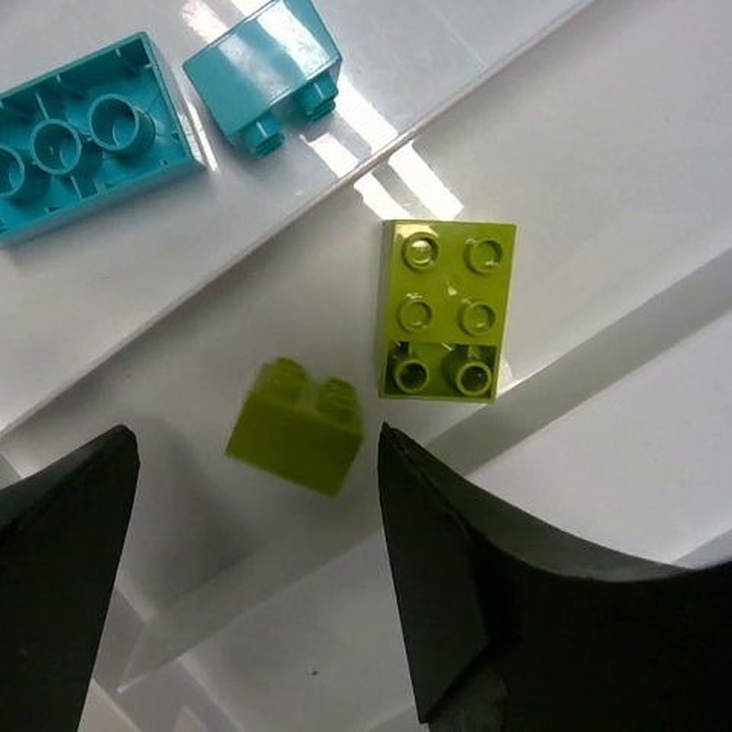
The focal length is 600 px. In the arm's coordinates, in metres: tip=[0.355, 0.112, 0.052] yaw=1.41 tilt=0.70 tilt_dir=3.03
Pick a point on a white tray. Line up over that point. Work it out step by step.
White tray: at (8, 327)
Where the gripper would land: (257, 436)
Offset right in the image ≈ -0.079 m
Offset up in the image ≈ 0.025 m
Image right, in the arm's axes = (cos(yaw), sin(yaw)) = (cos(1.41), sin(1.41)) = (0.160, 0.987)
Image up, in the arm's axes = (-sin(yaw), cos(yaw)) = (-0.987, 0.160)
Move = offset right × image right + offset up × image up = -0.079 × (0.160, 0.987) + 0.025 × (-0.987, 0.160) = (-0.037, -0.074) m
New position = tip + move = (0.355, 0.112) + (-0.037, -0.074) = (0.318, 0.038) m
Distance to move = √((-0.037)² + (-0.074)²) = 0.083 m
Lined up already (within 0.02 m)? 0.083 ≥ 0.02, so no
